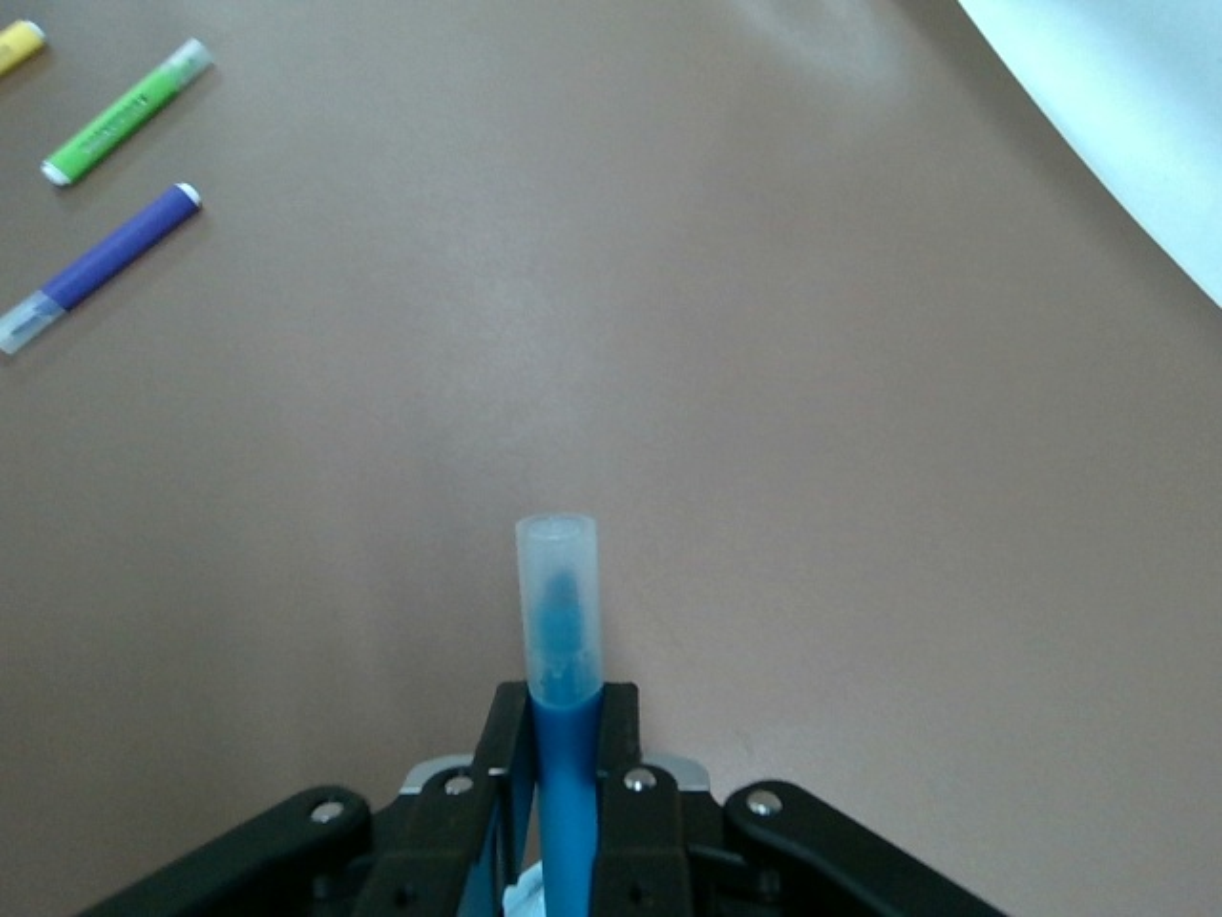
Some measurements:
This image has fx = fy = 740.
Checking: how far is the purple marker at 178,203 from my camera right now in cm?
41.7 cm
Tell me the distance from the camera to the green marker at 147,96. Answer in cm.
46.2 cm
